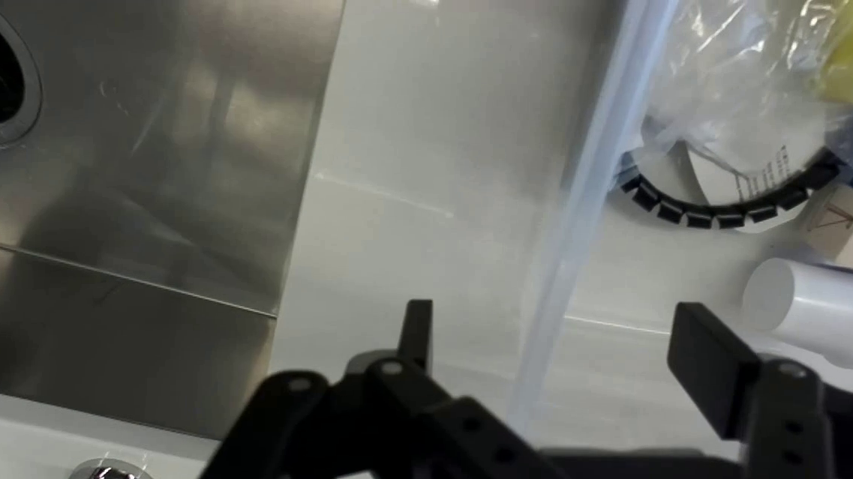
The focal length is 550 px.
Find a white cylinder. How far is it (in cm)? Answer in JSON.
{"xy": [826, 308], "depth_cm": 24.1}
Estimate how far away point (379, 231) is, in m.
0.27
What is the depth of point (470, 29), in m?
0.23
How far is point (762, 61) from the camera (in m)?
0.22
